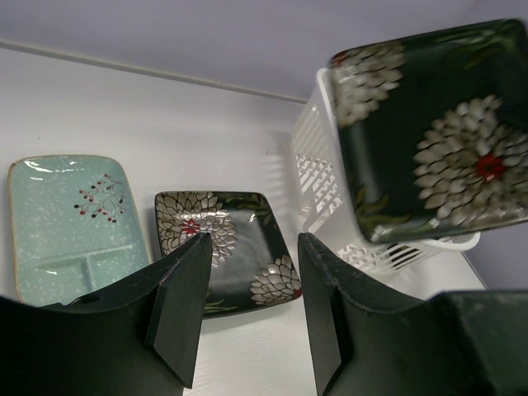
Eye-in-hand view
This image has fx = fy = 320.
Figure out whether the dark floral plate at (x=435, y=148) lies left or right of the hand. right
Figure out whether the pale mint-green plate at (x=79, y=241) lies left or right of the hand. left
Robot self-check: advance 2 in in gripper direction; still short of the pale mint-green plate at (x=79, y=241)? Yes
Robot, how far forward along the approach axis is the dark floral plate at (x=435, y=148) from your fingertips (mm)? 151
